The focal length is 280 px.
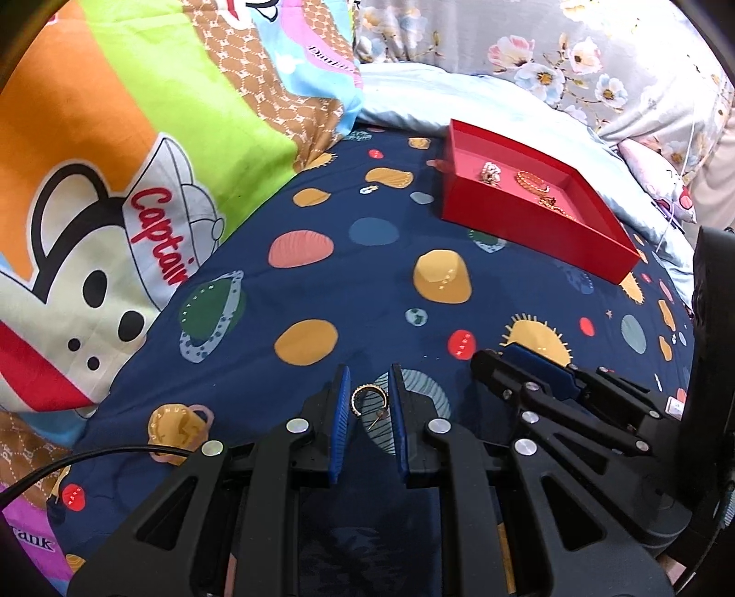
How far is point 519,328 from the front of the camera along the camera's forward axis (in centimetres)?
18.4

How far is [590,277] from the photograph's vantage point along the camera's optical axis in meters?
0.234

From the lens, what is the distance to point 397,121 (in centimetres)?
38.5

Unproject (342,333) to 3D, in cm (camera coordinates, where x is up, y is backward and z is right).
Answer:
(-2.0, -16.3, -1.5)

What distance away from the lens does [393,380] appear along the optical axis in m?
0.108

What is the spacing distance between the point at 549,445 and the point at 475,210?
210 mm

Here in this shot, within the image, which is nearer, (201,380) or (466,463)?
(466,463)

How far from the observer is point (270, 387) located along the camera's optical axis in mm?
136

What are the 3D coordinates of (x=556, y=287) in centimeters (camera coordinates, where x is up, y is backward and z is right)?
(1.0, -21.6, 17.1)

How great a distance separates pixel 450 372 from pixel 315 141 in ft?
1.015

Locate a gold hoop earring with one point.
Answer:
(370, 399)

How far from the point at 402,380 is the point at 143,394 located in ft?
0.470

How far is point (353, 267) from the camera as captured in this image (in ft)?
0.648

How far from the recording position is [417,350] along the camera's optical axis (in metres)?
0.164

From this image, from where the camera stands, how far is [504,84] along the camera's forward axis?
0.789 meters

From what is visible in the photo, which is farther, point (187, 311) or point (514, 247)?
point (514, 247)

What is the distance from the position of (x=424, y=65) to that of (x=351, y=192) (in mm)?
985

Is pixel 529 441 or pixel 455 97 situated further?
pixel 455 97
